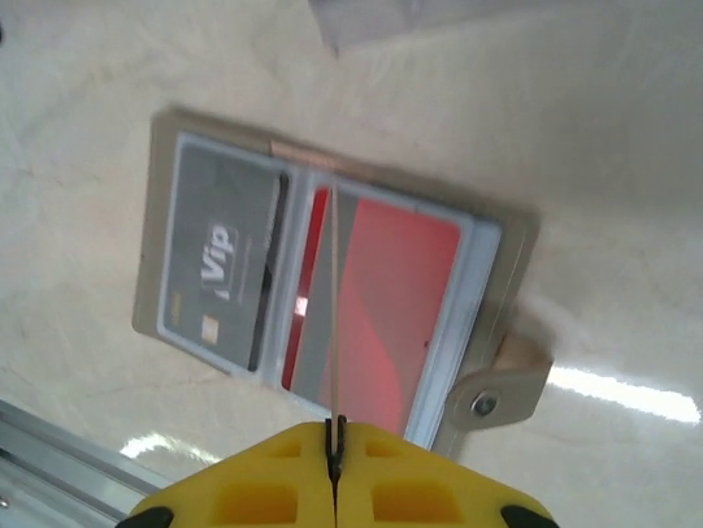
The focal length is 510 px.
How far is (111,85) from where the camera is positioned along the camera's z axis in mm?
225

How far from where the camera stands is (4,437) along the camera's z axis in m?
0.33

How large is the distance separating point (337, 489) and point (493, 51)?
14.2 cm

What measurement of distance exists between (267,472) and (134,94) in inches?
7.90

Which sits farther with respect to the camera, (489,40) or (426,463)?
(489,40)

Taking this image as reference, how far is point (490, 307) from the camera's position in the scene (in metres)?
0.18

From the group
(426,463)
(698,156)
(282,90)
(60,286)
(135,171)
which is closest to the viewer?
(426,463)

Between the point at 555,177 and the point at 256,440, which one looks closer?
the point at 555,177

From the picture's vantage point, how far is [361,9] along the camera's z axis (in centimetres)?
17.3

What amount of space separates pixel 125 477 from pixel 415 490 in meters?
0.27

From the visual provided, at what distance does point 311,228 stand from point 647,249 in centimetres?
10.9

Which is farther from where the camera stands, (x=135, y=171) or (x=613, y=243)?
(x=135, y=171)

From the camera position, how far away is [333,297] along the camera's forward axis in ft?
0.62

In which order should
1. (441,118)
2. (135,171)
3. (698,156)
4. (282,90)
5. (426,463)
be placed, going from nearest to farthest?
(426,463), (698,156), (441,118), (282,90), (135,171)

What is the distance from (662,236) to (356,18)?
0.12 meters

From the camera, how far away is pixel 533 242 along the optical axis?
16.9cm

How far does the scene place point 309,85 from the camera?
7.36 inches

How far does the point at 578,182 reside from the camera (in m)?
0.16

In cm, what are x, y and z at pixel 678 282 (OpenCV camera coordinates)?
(9.7, 0.6, 15.5)

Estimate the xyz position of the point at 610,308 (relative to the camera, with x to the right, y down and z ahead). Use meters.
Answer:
(0.081, 0.014, 0.165)

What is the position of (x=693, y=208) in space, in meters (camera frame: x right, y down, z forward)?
(0.098, -0.016, 0.150)

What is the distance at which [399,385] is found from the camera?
0.622 ft

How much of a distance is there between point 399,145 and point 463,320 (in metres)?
0.07
